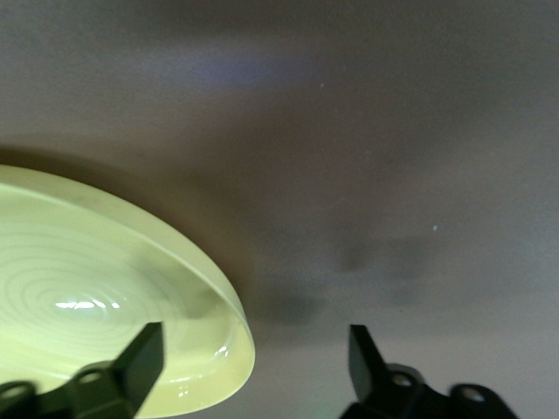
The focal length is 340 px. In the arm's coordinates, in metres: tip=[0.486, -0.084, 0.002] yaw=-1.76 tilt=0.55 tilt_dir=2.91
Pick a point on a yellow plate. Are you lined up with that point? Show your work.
Yellow plate: pixel (88, 289)
Spot straight below the gripper: (260, 319)
Gap right in the image ~ -0.076 m
Gap up in the image ~ 0.027 m
Image right, in the arm's axes = (cos(yaw), sin(yaw)) = (cos(-1.76), sin(-1.76)) = (-0.188, -0.982)
Image up, in the arm's axes = (-sin(yaw), cos(yaw)) = (0.982, -0.188)
Move = gap right * image right + gap up * image up = -0.076 * (-0.188, -0.982) + 0.027 * (0.982, -0.188) = (0.041, 0.070) m
New position = tip + move = (0.486, -0.084) + (0.041, 0.070) = (0.527, -0.014) m
Length of the move = sqrt(0.041**2 + 0.070**2) = 0.081 m
Lined up (within 0.02 m)? 0.081 >= 0.02, so no
